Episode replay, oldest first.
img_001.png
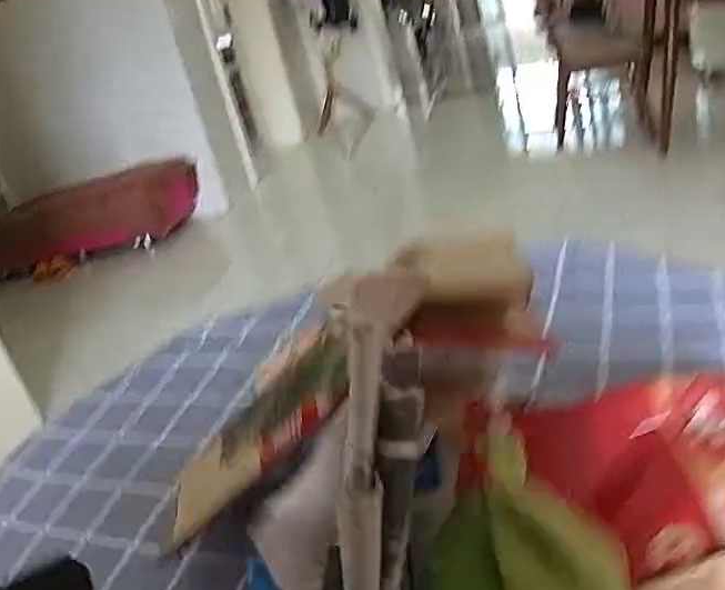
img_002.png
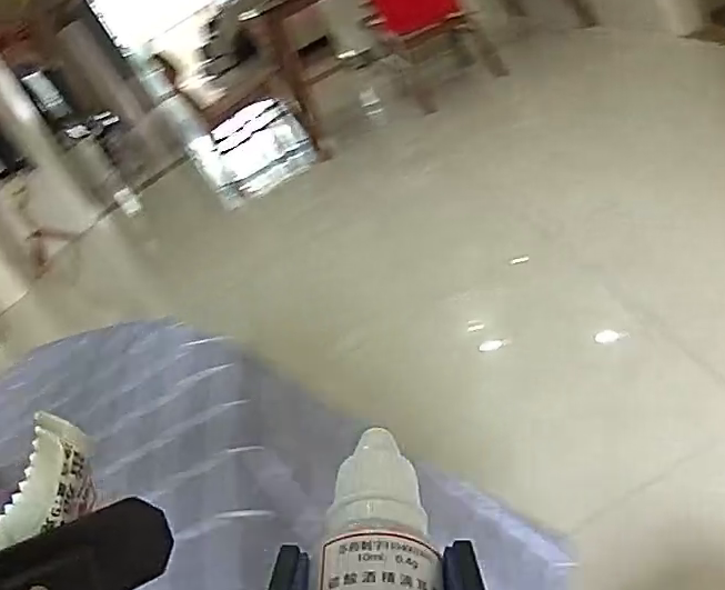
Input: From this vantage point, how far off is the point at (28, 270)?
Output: About 164.2 inches.
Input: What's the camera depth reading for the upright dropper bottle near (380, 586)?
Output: About 4.3 inches.
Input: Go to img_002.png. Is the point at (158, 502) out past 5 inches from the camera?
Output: Yes.
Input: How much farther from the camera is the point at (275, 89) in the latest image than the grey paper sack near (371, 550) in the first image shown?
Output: 118.2 inches.
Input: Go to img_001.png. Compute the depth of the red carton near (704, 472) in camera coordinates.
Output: About 6.9 inches.
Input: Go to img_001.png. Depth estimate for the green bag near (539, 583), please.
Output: About 6.2 inches.
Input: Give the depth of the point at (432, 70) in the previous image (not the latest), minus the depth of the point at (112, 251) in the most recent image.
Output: 46.1 inches.
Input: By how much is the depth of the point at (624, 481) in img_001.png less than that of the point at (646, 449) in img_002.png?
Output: 32.3 inches.
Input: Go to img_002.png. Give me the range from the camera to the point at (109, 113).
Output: About 194.7 inches.
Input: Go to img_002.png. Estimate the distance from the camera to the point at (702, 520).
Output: About 33.6 inches.
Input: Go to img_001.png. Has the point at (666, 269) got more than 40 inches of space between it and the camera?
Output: No.
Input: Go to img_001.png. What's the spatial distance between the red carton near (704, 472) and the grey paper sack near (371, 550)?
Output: About 4.9 inches.
